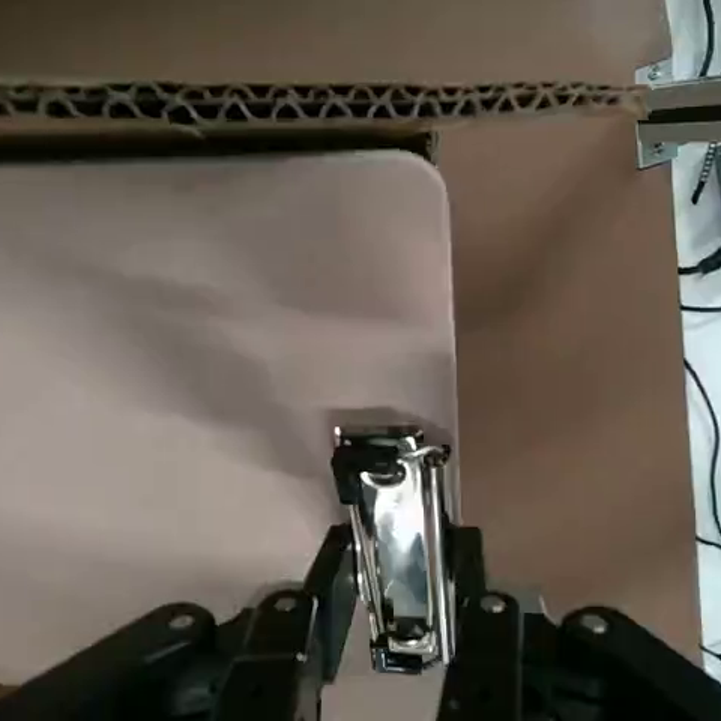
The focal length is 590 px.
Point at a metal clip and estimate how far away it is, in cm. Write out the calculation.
Position in the image: (391, 476)
Edge pixels: (389, 426), (398, 671)
Size in pixels = sqrt((398 - 389)^2 + (671 - 426)^2) = 245 px
True size ≈ 6.6 cm
Distance from the camera = focal length * true size / size in pixels = 590 * 6.6 / 245 = 15.9 cm
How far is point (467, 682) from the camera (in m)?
0.080
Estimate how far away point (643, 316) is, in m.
0.542
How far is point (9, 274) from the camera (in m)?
0.155
